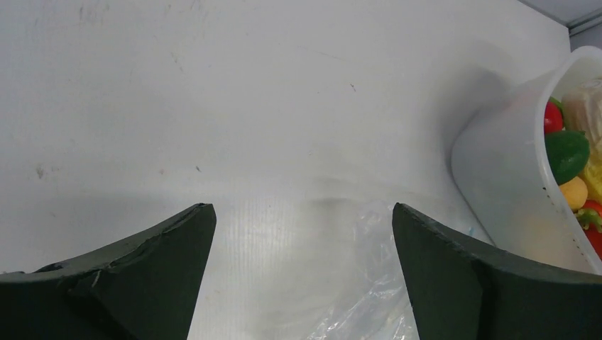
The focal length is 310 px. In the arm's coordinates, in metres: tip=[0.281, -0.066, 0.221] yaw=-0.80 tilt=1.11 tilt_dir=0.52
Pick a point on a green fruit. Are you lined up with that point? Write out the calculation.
Green fruit: pixel (567, 144)
Going straight down, the gripper lands at: (219, 220)
Offset right in the image ≈ 0.385 m
Offset up in the image ≈ 0.095 m
Image right, in the arm's axes = (cos(yaw), sin(yaw)) = (cos(-0.80), sin(-0.80)) = (0.697, -0.717)
Image up, in the arm's axes = (-sin(yaw), cos(yaw)) = (0.717, 0.697)
Move = offset right × image right + offset up × image up = 0.385 × (0.697, -0.717) + 0.095 × (0.717, 0.697) = (0.336, -0.210) m
Goal = tip + move = (0.281, -0.066) + (0.336, -0.210) = (0.617, -0.276) m
Distance to move = √(0.336² + (-0.210)²) = 0.396 m
Lined up (within 0.02 m)? 0.396 ≥ 0.02, so no
